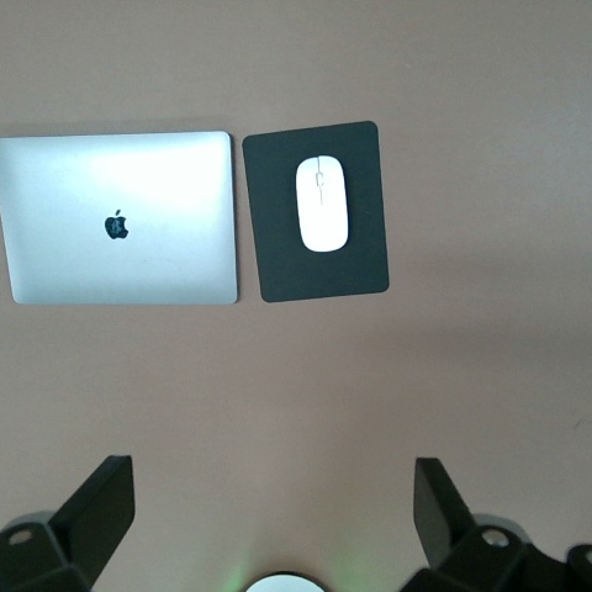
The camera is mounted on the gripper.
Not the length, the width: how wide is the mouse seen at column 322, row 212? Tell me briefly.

Around 5.9 cm across.

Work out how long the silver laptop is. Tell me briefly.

I'd say 30.4 cm.

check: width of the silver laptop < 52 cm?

Yes.

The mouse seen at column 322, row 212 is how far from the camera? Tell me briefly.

I'd estimate 57.8 cm.

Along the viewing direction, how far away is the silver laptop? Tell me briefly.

60.1 cm, roughly.

